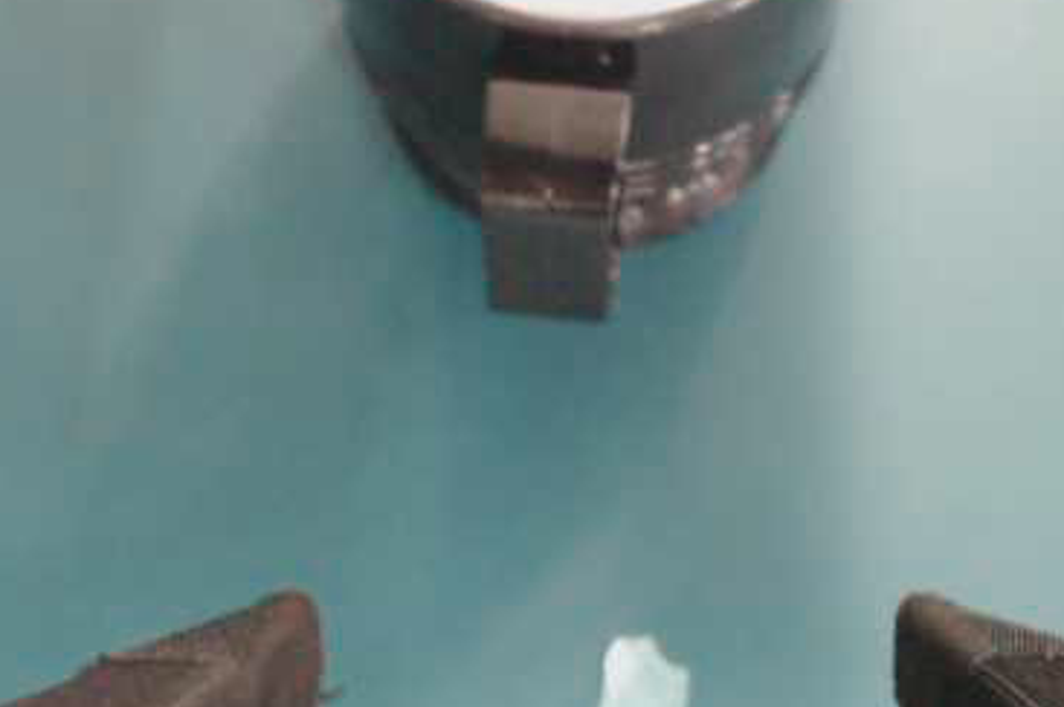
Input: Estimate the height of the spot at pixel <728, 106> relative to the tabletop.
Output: 4.6 centimeters.
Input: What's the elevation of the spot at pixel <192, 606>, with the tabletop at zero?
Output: 0.0 centimeters.
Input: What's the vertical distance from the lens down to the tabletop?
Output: 24.7 centimeters.
